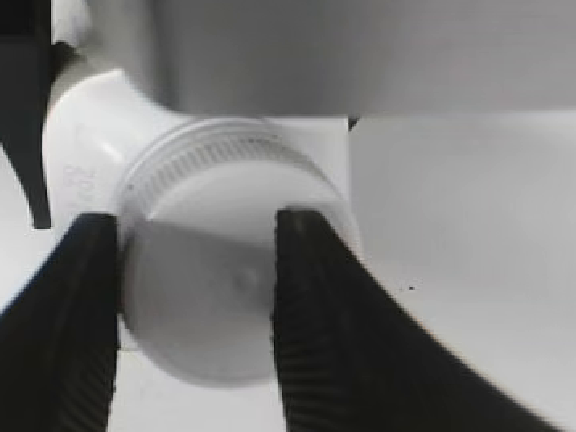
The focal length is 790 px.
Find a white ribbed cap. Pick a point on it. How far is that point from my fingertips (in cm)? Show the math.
Where the fingertips would meet: at (200, 271), depth: about 12.1 cm
White ribbed cap: at (201, 199), depth: about 12.6 cm
Ahead = object depth - fingertip depth = 12.6 - 12.1 = 0.5 cm
Right of the fingertips: about 0.0 cm
Down from the fingertips: about -1.1 cm
Distance = sqrt(ahead^2 + right^2 + down^2) = sqrt(0.5^2 + 0.0^2 + (-1.1)^2) = 1.2 cm
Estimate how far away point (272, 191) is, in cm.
12.8
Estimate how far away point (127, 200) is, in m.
0.133
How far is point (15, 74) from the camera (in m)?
0.147
